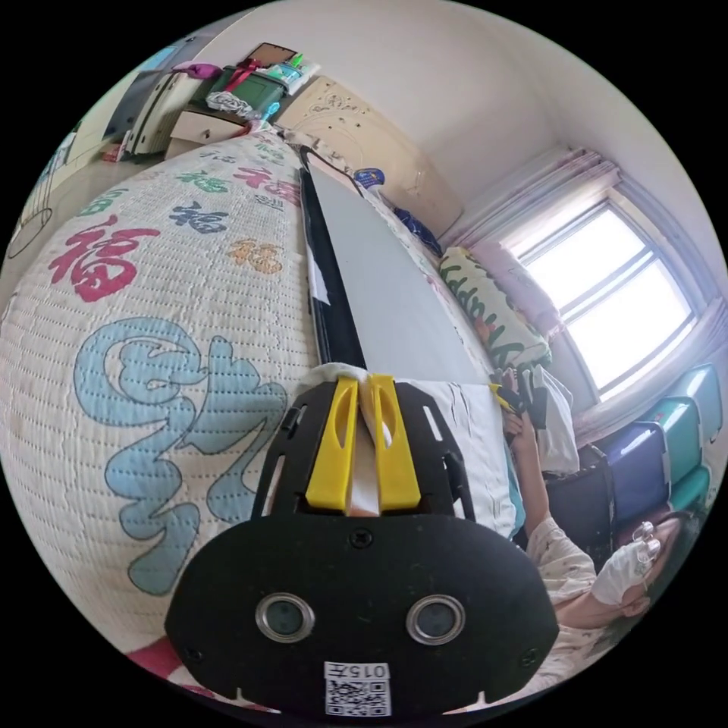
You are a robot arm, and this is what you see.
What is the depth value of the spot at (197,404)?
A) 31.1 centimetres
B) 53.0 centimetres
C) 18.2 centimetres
C) 18.2 centimetres
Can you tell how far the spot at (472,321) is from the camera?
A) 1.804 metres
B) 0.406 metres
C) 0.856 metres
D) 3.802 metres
A) 1.804 metres
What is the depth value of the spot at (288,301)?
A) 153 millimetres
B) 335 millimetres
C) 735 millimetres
B) 335 millimetres
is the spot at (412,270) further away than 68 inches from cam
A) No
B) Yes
A) No
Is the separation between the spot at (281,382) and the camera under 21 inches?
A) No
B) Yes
B) Yes
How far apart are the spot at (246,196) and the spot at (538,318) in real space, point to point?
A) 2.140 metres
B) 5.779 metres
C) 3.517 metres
A) 2.140 metres
